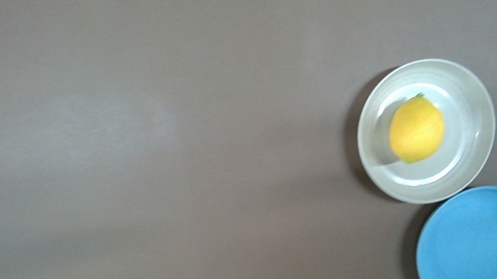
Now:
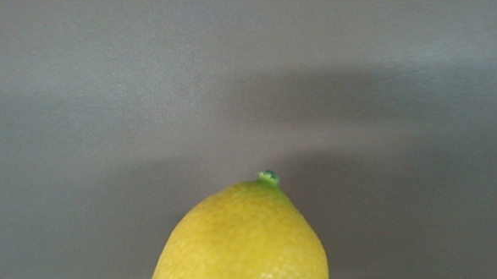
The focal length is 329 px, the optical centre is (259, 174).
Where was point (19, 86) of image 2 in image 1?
[45, 140]
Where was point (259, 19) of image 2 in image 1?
[150, 100]
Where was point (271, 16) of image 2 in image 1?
[155, 98]
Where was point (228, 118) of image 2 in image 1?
[142, 144]
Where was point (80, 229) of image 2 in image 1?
[77, 205]
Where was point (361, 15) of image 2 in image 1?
[194, 94]
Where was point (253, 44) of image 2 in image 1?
[149, 111]
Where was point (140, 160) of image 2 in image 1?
[104, 167]
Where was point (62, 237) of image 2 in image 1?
[68, 211]
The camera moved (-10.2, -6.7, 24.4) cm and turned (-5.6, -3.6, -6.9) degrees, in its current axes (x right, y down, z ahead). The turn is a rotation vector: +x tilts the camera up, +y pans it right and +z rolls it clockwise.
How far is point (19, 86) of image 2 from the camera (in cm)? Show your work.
Same point in image 1: (45, 140)
Lens distortion: small
Corrected for the turn = (45, 140) rotated by (5.6, 3.6, 6.9) degrees = (77, 85)
Parallax in x = 77 − 19 = 58 px
Pixels from centre = 77 − 259 = -182 px
Depth = (focal length × move right − pixels from centre × move ahead) / parallax = (329 × (-10.2) − (-182) × 24.4) / 58 = (-3355.8 − (-4440.8)) / 58 = 1085 / 58 = 18.7 cm
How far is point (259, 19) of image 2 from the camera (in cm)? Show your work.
Same point in image 1: (150, 100)
Lens distortion: small
Corrected for the turn = (150, 100) rotated by (5.6, 3.6, 6.9) degrees = (181, 55)
Parallax in x = 181 − 259 = -78 px
Pixels from centre = 181 − 259 = -78 px
Depth = (focal length × move right − pixels from centre × move ahead) / parallax = (329 × (-10.2) − (-78) × 24.4) / (-78) = (-3355.8 − (-1903.2)) / (-78) = -1452.6 / (-78) = 18.6 cm
